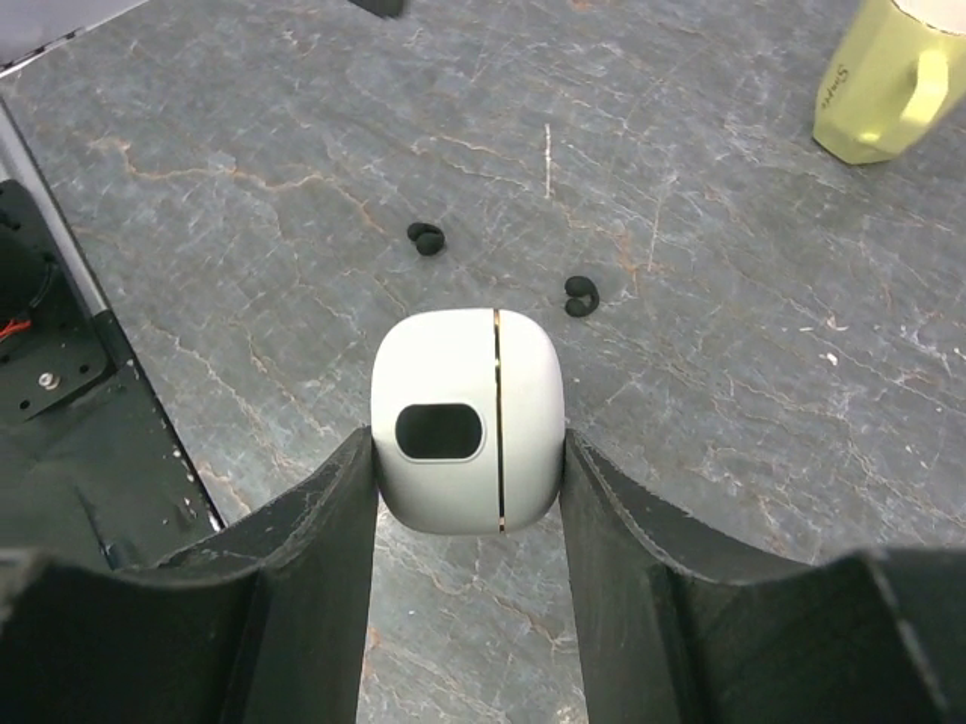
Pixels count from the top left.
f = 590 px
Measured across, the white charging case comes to 4cm.
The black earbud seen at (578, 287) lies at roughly 37cm from the camera.
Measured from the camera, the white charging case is 13cm away.
